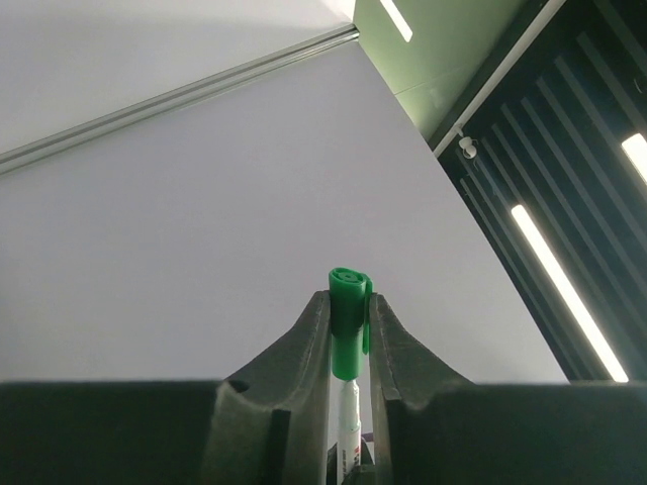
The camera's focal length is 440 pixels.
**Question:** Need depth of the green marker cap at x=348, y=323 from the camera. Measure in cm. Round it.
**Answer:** 14 cm

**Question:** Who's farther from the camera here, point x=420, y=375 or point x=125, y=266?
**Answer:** Point x=125, y=266

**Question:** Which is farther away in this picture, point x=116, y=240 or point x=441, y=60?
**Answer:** Point x=441, y=60

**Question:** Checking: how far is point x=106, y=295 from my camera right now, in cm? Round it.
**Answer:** 85 cm

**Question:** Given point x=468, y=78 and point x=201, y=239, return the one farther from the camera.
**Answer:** Point x=468, y=78

